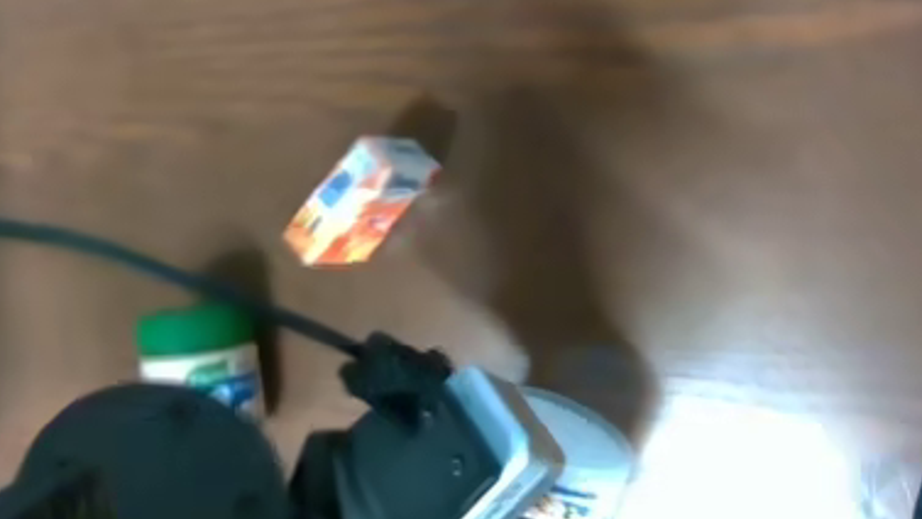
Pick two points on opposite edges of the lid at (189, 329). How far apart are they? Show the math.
Actual span ≈ 6.3 cm
Opposite edges: (138, 335), (250, 323)
Span in pixels = sqrt((250 - 138)^2 + (335 - 323)^2) = 113 px
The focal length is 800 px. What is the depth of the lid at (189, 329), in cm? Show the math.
Distance from the camera = focal length * actual span / span in pixels = 800 * 6.3 / 113 = 44.6 cm
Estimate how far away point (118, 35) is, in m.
0.53
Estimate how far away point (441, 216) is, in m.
0.44
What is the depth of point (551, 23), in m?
0.41
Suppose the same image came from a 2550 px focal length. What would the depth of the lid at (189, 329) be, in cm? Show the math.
Distance from the camera = focal length * actual span / span in pixels = 2550 * 6.3 / 113 = 142.2 cm
